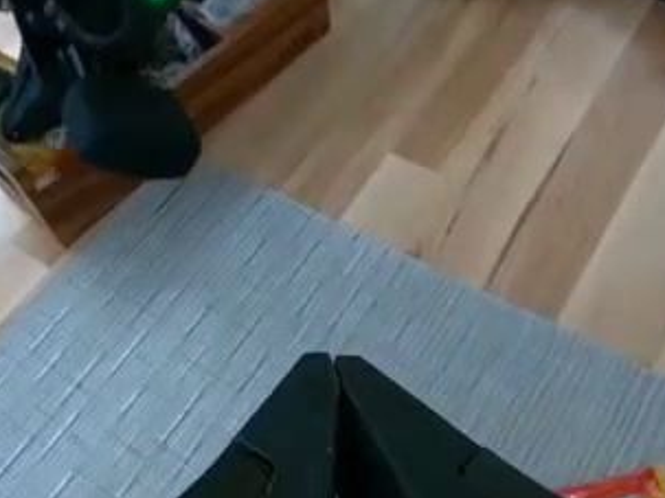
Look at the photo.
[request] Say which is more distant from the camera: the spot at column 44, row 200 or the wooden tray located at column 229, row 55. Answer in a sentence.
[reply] As for the spot at column 44, row 200 and the wooden tray located at column 229, row 55, the farther away is the wooden tray located at column 229, row 55.
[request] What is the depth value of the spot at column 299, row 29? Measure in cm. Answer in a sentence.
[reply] The camera is separated from the spot at column 299, row 29 by 49.0 cm.
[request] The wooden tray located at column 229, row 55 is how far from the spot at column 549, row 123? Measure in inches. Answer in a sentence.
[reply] The direct distance between the spot at column 549, row 123 and the wooden tray located at column 229, row 55 works out to 8.1 in.
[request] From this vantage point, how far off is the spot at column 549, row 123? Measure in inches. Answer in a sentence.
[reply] Relative to the camera, the spot at column 549, row 123 sits at a depth of 17.9 in.
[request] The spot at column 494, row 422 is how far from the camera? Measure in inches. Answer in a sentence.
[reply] Looking through the camera, the spot at column 494, row 422 is about 13.9 in away.
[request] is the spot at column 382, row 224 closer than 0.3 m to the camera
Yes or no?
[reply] No
